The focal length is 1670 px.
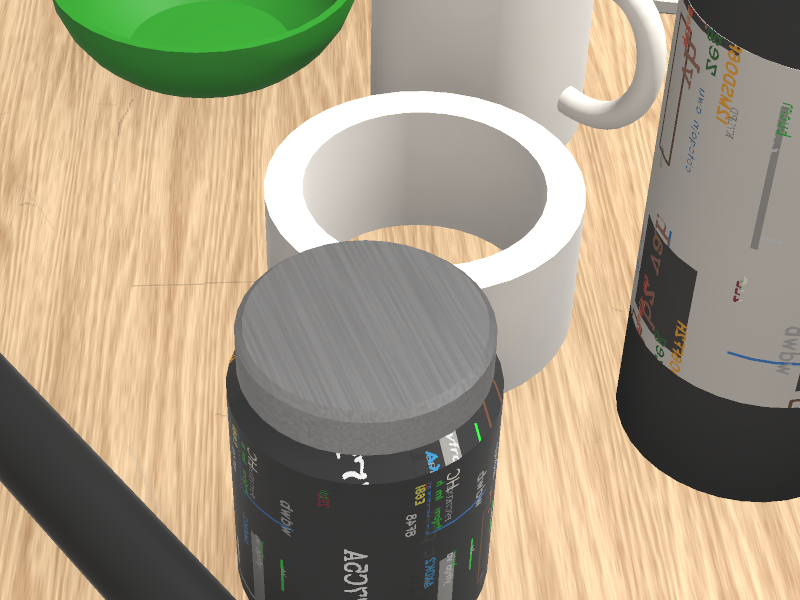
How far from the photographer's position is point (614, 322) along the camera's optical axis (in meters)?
0.543

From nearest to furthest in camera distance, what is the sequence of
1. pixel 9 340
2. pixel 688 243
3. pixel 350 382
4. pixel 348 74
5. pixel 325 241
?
pixel 350 382, pixel 688 243, pixel 325 241, pixel 9 340, pixel 348 74

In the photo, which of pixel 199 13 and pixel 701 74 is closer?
pixel 701 74

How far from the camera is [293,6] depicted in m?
0.660

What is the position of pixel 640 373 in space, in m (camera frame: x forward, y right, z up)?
(0.486, 0.070, -0.021)

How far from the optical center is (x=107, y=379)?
0.519 meters

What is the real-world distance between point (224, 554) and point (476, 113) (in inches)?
6.69

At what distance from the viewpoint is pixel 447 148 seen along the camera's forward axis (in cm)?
55.3

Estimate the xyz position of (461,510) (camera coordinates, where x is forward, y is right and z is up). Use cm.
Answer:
(41.2, 1.5, -5.2)

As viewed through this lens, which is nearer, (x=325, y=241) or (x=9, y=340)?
(x=325, y=241)

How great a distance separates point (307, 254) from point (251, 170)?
183 mm

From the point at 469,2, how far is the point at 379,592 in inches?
8.63

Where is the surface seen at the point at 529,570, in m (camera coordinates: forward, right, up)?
(0.467, 0.036, -0.076)

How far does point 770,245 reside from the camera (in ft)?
1.390

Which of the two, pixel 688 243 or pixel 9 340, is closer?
pixel 688 243

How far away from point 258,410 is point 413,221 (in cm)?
19.2

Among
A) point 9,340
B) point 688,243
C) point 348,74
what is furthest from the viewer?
point 348,74

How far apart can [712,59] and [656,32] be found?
0.148 m

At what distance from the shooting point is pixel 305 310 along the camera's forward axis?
1.327 feet

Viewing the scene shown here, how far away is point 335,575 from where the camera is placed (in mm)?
415

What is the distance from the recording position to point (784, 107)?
39.6 cm

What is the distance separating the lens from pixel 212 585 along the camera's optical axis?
1.418 ft

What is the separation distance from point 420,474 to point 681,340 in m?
0.104
